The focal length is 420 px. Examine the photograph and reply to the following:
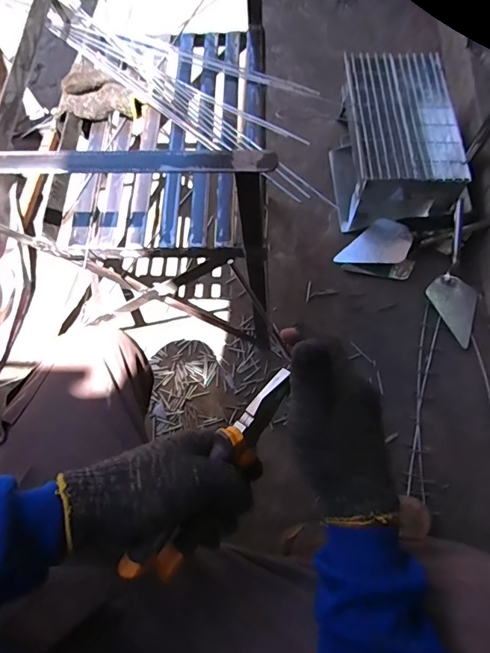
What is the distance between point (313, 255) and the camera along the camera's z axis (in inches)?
39.54

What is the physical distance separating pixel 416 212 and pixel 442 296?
0.705 ft

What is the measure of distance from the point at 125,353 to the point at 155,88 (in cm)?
40.5

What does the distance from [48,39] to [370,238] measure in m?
1.185

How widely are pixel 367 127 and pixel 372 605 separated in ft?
3.030

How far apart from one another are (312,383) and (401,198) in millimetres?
854

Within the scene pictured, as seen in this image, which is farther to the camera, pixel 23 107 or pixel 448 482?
pixel 23 107

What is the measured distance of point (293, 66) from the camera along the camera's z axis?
1252 mm

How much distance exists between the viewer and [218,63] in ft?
2.134

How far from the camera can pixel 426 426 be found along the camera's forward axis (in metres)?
0.865

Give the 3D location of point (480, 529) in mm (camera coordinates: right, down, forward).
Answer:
(441, 380, 782)

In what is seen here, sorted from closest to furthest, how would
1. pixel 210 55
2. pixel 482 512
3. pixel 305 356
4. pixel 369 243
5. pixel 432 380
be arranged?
pixel 305 356
pixel 210 55
pixel 482 512
pixel 432 380
pixel 369 243

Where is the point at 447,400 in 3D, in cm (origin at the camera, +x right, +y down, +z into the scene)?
(42.4, 15.4, 87.4)

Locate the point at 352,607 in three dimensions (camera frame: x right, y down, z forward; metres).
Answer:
(0.074, 0.193, 0.288)

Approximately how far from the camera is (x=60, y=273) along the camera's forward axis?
0.942m

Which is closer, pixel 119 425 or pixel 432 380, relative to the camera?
pixel 119 425

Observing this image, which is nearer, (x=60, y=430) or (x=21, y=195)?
(x=60, y=430)

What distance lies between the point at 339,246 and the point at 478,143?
0.373m

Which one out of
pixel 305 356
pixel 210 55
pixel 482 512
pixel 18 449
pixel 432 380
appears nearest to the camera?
pixel 305 356

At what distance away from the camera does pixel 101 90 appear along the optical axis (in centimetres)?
62.5

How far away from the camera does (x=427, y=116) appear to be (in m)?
0.965

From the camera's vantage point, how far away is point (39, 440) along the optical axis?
0.450 metres

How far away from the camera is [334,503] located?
0.307 meters
